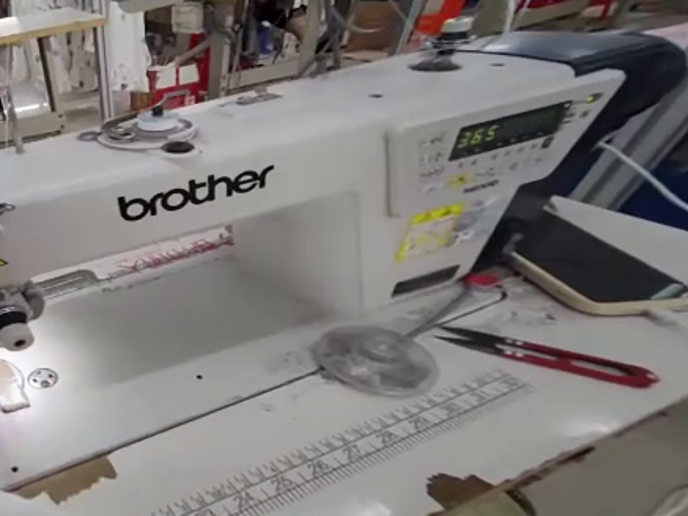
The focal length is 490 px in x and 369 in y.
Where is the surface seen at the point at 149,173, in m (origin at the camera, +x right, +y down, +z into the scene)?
(-0.081, -0.055, 0.237)

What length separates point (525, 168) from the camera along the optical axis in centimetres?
43.8

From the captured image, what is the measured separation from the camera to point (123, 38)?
2242 mm

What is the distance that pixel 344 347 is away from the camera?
0.417 meters

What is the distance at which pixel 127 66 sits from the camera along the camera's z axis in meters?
2.397

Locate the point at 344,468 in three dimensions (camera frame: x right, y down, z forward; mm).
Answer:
(0, 160, 342)

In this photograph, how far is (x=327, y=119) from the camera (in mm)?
303

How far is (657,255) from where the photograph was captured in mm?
607

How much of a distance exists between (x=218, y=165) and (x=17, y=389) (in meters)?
0.251

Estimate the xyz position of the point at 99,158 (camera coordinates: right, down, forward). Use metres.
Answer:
(-0.106, -0.067, 0.234)

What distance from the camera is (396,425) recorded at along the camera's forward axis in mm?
380

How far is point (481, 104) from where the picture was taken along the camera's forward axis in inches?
14.26

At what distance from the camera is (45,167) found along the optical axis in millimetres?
222

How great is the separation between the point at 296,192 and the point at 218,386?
18.5 cm
